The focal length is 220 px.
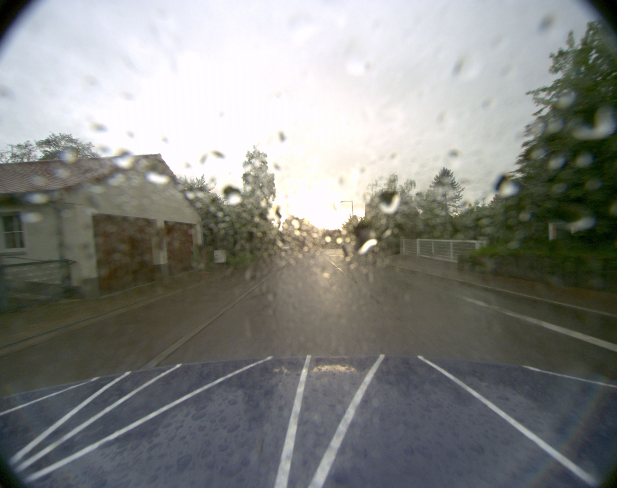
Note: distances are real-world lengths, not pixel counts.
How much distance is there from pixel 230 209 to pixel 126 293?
38.5ft

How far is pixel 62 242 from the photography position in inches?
239

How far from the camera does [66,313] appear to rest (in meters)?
5.50

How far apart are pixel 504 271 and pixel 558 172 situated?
3.44 meters

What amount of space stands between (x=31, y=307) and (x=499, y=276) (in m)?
14.0

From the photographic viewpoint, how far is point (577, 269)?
5.64m

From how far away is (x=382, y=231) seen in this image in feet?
109

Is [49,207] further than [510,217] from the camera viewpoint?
No

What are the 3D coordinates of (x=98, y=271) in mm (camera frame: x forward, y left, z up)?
(7280, 7092, -832)

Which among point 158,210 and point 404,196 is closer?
point 158,210

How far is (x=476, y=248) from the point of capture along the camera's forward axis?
35.7ft

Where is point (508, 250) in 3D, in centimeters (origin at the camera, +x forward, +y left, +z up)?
(833, -763, -14)

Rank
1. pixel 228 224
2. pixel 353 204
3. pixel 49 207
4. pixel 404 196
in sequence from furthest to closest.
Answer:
1. pixel 353 204
2. pixel 404 196
3. pixel 228 224
4. pixel 49 207

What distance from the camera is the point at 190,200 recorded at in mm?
12219

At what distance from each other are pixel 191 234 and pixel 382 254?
69.9 feet

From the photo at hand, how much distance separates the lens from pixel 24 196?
222 inches

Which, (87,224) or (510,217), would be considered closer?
(87,224)

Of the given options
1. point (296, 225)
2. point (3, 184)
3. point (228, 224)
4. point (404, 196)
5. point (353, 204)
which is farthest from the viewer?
point (296, 225)

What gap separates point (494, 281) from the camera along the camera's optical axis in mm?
8099

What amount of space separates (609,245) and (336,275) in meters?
8.92

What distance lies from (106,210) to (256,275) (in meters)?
6.82

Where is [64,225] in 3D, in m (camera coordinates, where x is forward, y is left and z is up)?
(6.06, 6.85, 0.58)

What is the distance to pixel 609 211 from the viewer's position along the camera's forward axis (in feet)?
18.2
